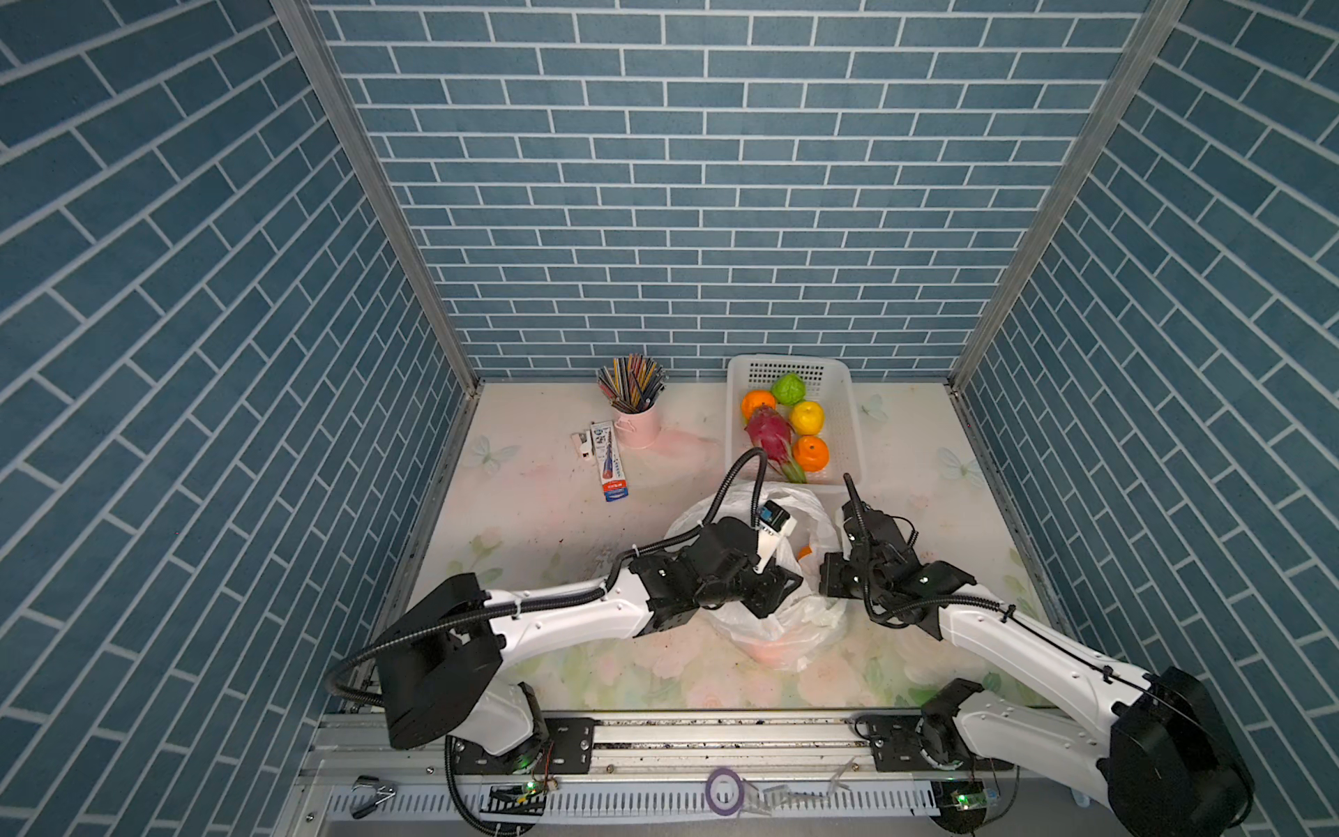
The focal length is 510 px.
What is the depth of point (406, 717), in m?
0.421
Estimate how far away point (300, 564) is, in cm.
72.7
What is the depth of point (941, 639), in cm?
59.8
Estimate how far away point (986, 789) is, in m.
0.715
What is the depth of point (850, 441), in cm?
101.7
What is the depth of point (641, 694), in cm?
80.1
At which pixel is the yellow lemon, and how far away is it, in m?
(807, 416), 1.080 m
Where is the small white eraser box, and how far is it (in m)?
(583, 446), 1.082 m
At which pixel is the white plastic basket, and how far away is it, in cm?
(828, 381), 116.1 cm
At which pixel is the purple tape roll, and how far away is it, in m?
(717, 772), 0.739 m
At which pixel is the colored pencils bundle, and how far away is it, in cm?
(631, 383), 105.5 cm
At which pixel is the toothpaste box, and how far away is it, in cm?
(608, 455), 107.9 cm
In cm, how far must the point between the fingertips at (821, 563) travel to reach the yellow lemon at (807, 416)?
33.1
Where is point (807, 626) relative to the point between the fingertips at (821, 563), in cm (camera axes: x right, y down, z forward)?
-4.0, 7.8, -6.9
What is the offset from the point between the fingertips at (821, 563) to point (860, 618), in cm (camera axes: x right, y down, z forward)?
6.9, 9.5, 0.8
